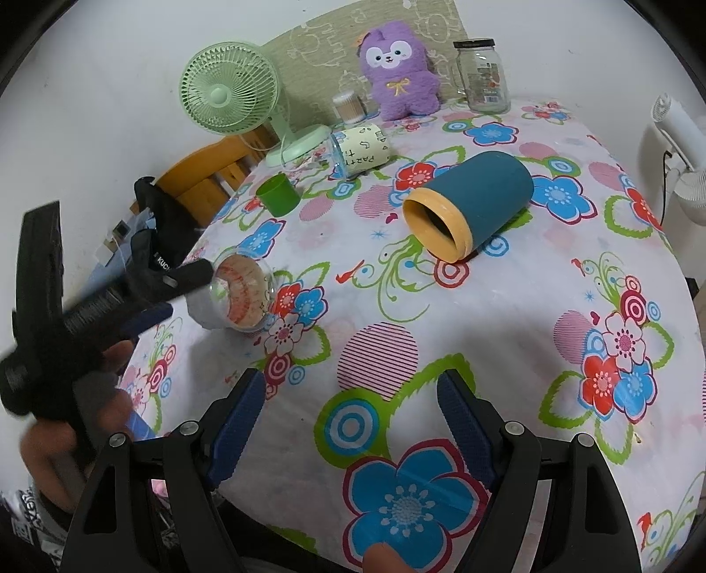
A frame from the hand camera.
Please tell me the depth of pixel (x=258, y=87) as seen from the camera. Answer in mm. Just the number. 359
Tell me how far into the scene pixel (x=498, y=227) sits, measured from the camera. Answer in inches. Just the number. 7.3
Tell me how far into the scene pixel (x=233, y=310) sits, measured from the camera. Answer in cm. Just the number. 21.7
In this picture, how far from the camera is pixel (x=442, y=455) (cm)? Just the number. 13.3
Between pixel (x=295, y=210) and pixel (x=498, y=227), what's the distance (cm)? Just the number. 27.2
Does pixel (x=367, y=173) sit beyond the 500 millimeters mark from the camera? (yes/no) no
